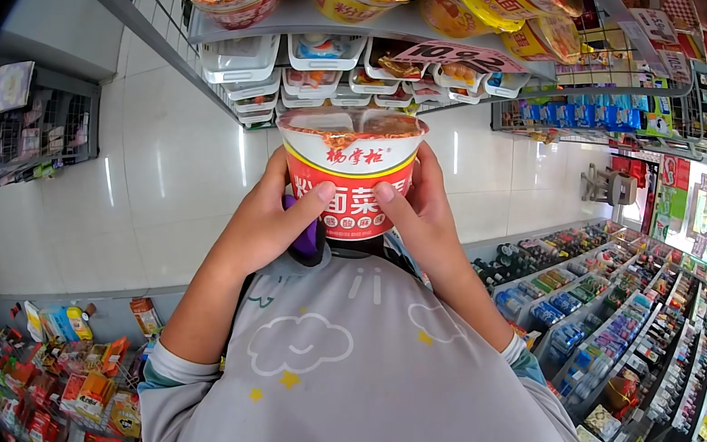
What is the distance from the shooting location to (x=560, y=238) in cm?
184.9

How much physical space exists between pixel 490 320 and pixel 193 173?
4.758 feet

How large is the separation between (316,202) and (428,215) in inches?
4.28

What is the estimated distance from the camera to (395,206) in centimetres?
23.8

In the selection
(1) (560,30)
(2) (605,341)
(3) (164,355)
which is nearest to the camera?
(3) (164,355)

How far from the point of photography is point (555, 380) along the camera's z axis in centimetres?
85.5

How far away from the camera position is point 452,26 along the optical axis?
314 millimetres

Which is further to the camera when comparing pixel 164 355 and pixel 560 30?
pixel 560 30

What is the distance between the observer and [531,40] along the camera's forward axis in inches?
12.97

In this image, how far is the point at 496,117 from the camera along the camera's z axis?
158.7cm

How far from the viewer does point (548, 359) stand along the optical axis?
1024 mm

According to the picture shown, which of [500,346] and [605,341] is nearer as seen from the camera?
[500,346]

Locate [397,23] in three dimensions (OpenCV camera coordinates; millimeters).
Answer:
(58, -295, 333)

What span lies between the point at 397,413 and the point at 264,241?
17.6 cm

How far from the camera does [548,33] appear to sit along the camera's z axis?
29.3 centimetres

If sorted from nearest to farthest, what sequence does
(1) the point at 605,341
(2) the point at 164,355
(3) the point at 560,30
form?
(2) the point at 164,355 < (3) the point at 560,30 < (1) the point at 605,341

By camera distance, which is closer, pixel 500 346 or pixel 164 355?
pixel 164 355

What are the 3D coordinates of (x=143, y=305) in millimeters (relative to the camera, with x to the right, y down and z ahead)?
(-1040, 398, 1025)

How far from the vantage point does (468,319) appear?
286mm

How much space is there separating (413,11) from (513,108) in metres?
1.51

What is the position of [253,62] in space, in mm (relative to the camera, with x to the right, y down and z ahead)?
(-190, -290, 429)

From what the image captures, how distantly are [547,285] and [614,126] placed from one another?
967 mm

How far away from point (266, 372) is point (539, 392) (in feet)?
1.00
